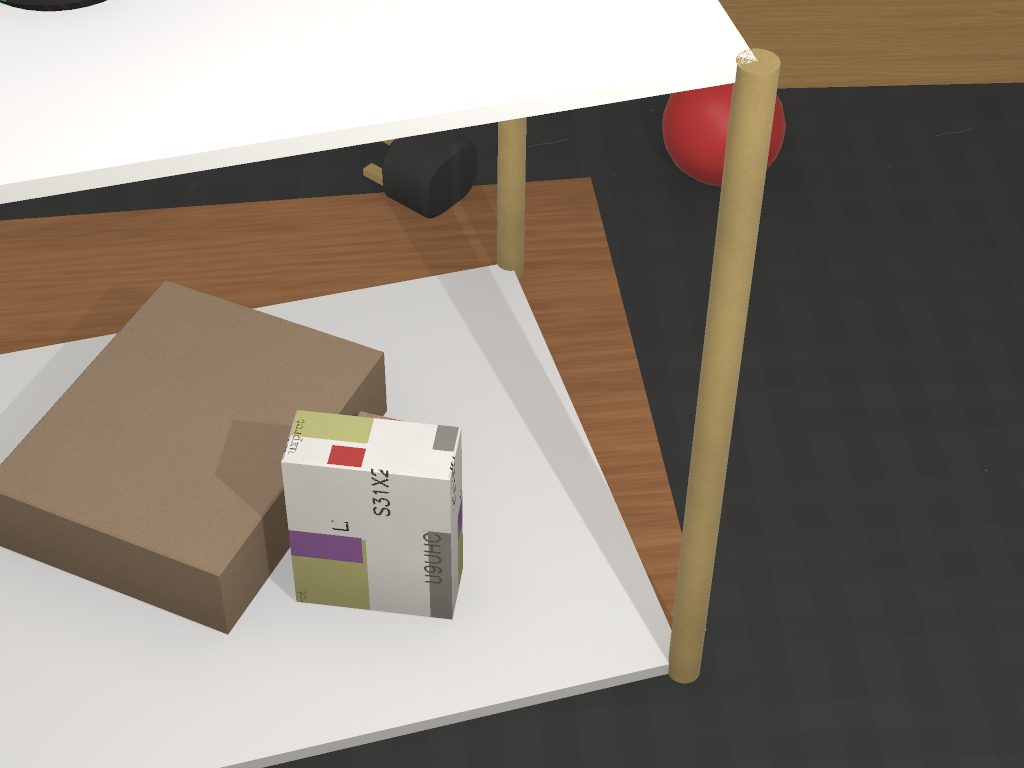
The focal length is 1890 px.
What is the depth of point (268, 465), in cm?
74.9
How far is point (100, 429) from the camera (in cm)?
76.2
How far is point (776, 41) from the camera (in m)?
2.67
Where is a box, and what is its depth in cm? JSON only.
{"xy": [375, 513], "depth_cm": 70.2}
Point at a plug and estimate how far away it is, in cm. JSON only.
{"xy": [427, 171], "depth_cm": 90.1}
